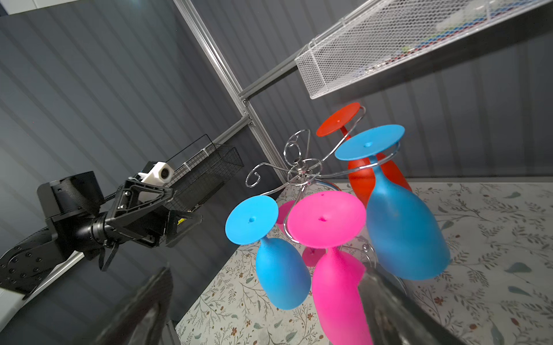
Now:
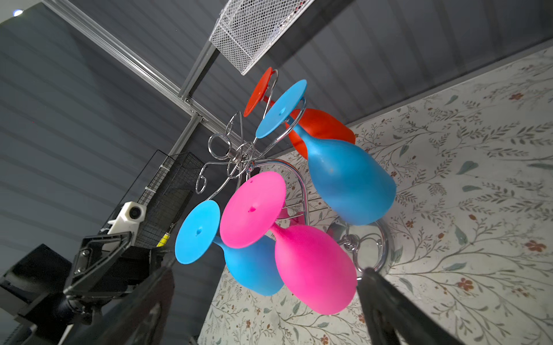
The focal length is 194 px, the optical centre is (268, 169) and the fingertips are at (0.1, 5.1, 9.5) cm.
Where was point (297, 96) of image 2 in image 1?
[393, 138]
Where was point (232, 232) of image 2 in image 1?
[301, 233]
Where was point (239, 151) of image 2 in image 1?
[305, 164]
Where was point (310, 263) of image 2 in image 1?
[354, 294]
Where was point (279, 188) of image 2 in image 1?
[357, 210]
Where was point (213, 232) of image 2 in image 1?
[269, 226]
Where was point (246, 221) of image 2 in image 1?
[316, 228]
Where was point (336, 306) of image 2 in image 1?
out of view
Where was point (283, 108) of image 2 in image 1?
[369, 142]
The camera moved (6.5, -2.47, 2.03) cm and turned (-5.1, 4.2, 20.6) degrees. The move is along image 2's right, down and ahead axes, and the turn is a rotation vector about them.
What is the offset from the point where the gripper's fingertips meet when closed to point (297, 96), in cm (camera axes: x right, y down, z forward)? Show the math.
Match in image 1: (393, 138)
Lens distortion: small
Corrected for the turn = (393, 138) rotated by (5.1, -4.2, -20.6) degrees = (356, 83)
Shift in x = 356 - 297 = 59 px
Pixels from centre = 356 - 268 = 88 px
Depth = (focal length * move right - pixels from centre * move ahead) / shift = (194 * 6.5 - 88 * 2.03) / 59 = (1261 - 178.64) / 59 = 1082.36 / 59 = 18.3 cm
Right of the camera ≈ 2.8 cm
Down from the camera ≈ -6.4 cm
From the fingertips = (right, down, depth) - fingertips = (2.8, -6.4, 18.3) - (0.1, 5.1, 9.5) = (2.7, -11.5, 8.8) cm
Between the fingers? no
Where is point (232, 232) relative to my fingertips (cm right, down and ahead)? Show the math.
Match in image 1: (301, 233)
Lens distortion: small
Corrected for the turn = (301, 233) rotated by (5.1, -4.2, -20.6) degrees = (303, 201)
Shift in x = 303 - 232 = 71 px
Pixels from centre = 303 - 268 = 35 px
Depth = (focal length * move right - pixels from centre * move ahead) / shift = (194 * 6.5 - 35 * 2.03) / 71 = (1261 - 71.05) / 71 = 1189.95 / 71 = 16.8 cm
Right of the camera ≈ -3.1 cm
Down from the camera ≈ 5.1 cm
From the fingertips = (right, down, depth) - fingertips = (-3.1, 5.1, 16.8) - (0.1, 5.1, 9.5) = (-3.2, 0.0, 7.3) cm
Between the fingers? no
